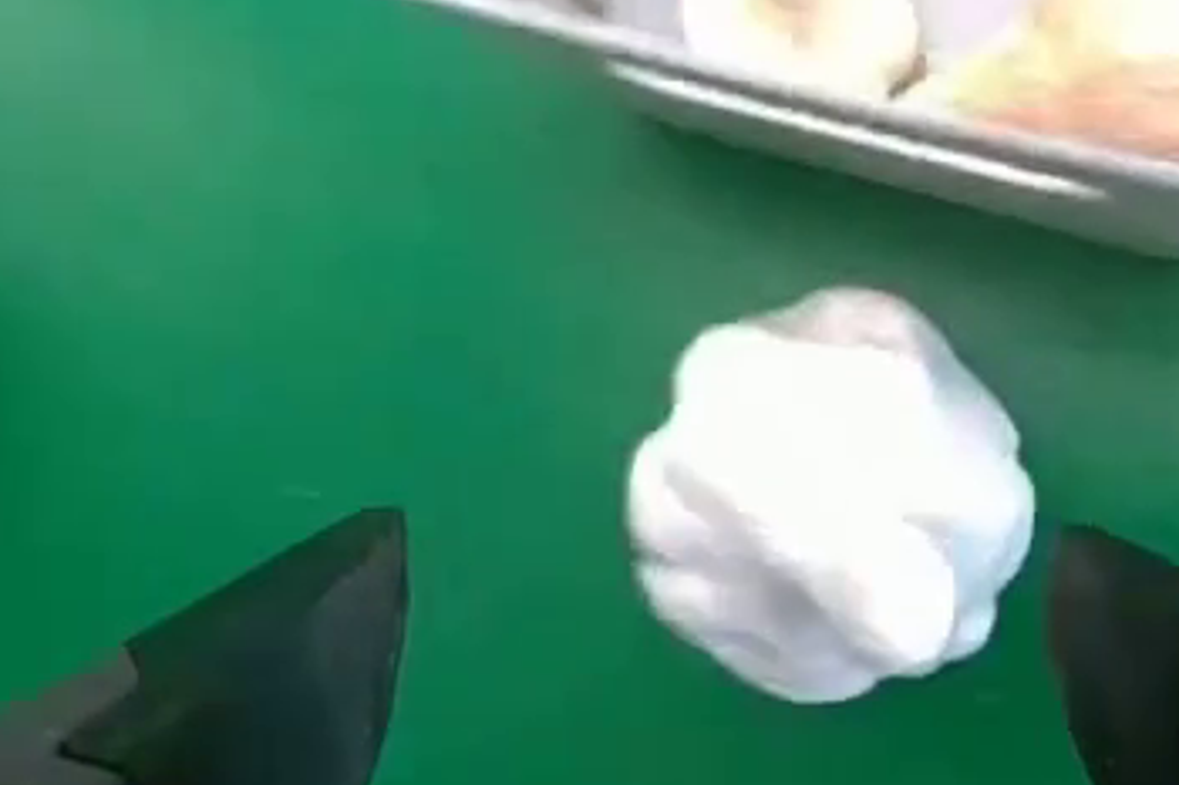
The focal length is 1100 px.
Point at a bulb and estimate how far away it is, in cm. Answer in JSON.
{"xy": [833, 496], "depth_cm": 13.6}
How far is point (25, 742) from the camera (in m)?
0.061
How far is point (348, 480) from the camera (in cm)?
21.2
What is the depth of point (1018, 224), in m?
0.172
